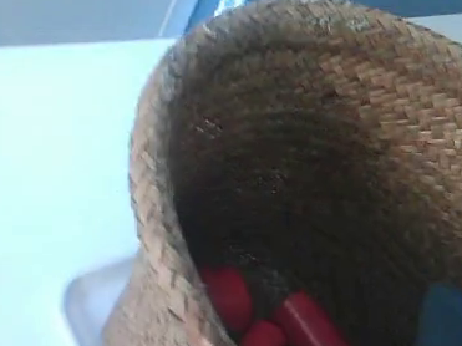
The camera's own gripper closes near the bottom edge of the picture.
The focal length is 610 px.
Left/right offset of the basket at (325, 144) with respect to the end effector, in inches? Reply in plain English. 3.5 inches to the right, roughly.
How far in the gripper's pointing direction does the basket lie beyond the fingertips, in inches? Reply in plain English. Around 11.3 inches forward.
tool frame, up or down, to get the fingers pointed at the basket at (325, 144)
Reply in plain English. It's down in the gripper's frame.
